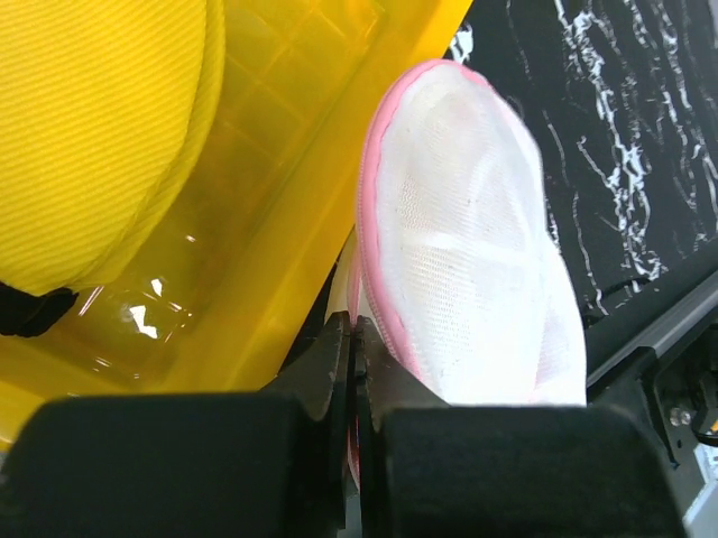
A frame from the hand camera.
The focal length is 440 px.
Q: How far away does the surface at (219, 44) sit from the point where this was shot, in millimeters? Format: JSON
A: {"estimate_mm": 134}
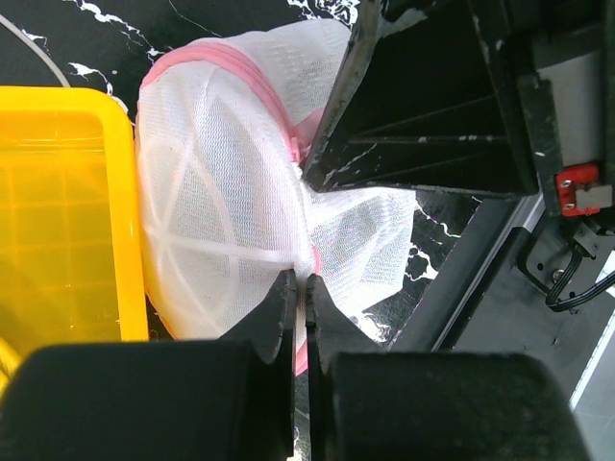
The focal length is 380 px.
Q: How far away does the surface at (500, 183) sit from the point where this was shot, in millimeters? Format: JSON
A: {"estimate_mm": 107}
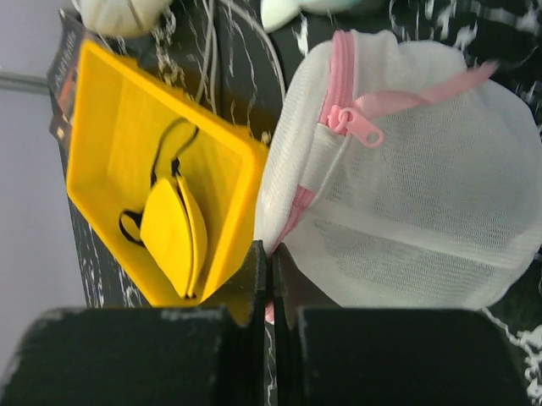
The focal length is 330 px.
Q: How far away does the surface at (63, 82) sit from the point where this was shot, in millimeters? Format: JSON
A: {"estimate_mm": 613}
